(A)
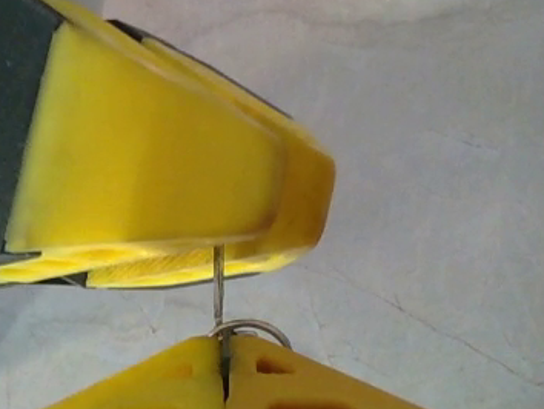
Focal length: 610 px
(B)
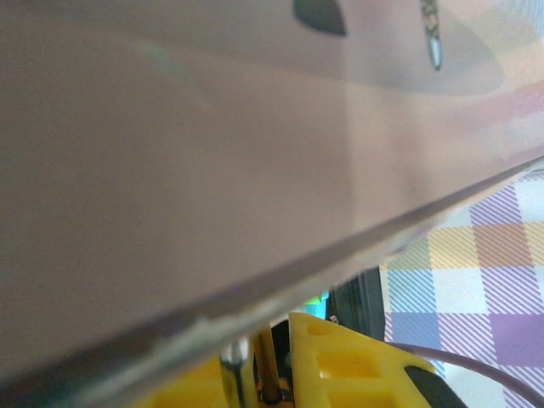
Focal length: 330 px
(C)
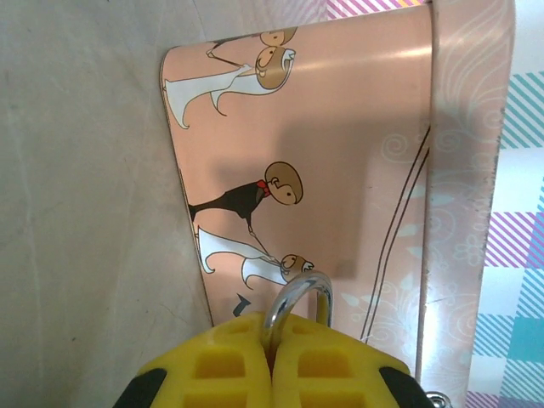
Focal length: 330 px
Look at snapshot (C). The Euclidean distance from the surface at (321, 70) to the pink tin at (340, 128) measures 14 mm.
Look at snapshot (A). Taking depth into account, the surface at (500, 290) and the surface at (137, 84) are 207 mm apart.
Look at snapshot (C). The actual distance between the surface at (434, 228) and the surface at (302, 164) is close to 38 mm.
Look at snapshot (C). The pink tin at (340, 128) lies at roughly 83 mm from the camera.
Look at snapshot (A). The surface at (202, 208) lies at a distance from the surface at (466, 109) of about 232 mm.
